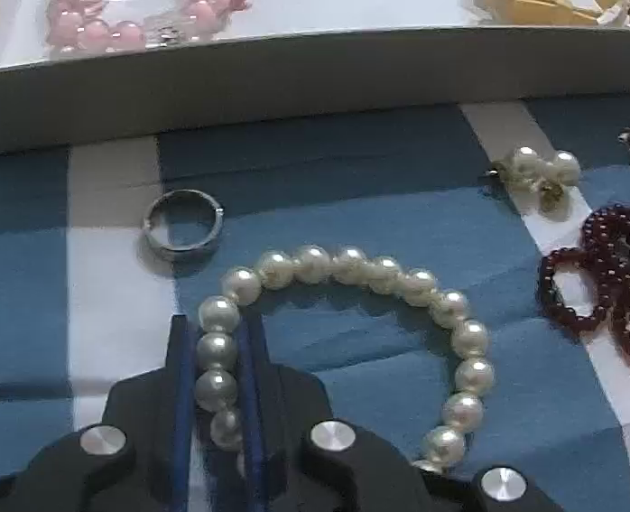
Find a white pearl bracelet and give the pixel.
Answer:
[435,313]

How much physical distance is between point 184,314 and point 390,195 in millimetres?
70

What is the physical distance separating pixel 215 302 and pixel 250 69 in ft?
0.220

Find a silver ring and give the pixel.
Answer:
(182, 223)

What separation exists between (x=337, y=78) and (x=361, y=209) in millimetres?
40

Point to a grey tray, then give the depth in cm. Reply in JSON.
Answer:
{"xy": [336, 79], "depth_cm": 16.0}

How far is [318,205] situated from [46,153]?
0.281ft

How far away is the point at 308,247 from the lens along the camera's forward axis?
140mm

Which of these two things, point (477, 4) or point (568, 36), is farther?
point (477, 4)

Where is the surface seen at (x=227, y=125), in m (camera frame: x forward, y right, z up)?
(0.168, -0.027, 0.041)

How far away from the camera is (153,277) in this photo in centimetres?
13.7

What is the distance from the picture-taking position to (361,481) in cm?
7.4

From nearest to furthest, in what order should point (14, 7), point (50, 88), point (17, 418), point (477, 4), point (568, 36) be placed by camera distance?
point (17, 418), point (50, 88), point (568, 36), point (14, 7), point (477, 4)

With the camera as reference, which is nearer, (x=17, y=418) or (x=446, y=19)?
(x=17, y=418)

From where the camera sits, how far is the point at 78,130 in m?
0.152

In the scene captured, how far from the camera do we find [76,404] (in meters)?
0.117

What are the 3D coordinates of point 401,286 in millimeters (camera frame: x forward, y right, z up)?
(138, 22, -8)

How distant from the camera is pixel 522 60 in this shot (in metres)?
0.169

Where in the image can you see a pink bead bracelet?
[146, 15]

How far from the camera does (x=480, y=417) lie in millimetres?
121

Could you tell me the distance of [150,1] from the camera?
0.199m
